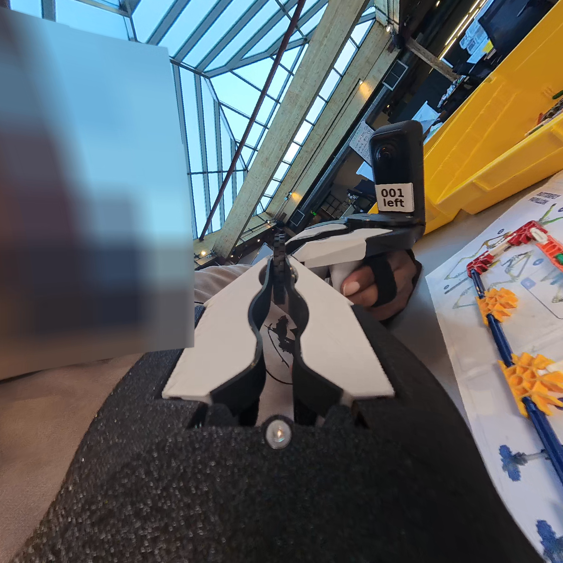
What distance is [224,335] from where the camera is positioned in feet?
0.266

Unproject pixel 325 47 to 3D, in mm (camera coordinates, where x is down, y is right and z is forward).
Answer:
(-4281, 812, 4319)

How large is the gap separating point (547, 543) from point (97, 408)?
289 mm

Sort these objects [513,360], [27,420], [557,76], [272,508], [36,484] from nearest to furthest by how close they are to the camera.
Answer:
[272,508] < [513,360] < [36,484] < [27,420] < [557,76]

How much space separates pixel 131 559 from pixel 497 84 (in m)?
0.640

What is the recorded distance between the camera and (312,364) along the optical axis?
0.072 m

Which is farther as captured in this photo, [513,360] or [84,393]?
[84,393]

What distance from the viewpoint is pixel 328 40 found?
4269 millimetres

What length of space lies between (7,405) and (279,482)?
0.921 ft

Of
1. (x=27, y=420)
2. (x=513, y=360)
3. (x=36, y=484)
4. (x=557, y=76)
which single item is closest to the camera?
(x=513, y=360)

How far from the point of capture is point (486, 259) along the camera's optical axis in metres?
0.228

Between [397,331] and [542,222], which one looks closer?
[542,222]

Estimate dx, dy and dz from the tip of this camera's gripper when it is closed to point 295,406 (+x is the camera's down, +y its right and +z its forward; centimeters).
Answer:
(15.0, 1.5, 10.4)

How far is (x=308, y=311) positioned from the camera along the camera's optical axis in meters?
0.093

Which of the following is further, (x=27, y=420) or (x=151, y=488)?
(x=27, y=420)

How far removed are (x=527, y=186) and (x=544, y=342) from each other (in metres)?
0.223

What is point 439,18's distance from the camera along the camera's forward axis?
492.9 cm

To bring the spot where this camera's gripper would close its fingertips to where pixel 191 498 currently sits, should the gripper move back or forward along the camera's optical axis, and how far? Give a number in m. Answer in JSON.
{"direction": "back", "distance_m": 0.110}

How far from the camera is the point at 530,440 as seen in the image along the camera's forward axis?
11.3 cm

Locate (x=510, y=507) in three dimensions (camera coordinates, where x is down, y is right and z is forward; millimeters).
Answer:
(98, 100, 103)

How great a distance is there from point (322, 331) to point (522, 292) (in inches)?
7.37

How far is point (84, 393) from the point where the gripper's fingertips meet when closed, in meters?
0.224

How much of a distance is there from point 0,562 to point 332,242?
284mm

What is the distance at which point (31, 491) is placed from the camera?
0.530 feet

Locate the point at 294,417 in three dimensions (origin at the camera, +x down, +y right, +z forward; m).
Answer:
(0.144, 0.014, 0.249)

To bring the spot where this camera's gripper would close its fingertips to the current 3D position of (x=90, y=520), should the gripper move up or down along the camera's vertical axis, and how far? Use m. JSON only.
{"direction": "down", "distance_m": 0.055}

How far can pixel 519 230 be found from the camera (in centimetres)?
21.5
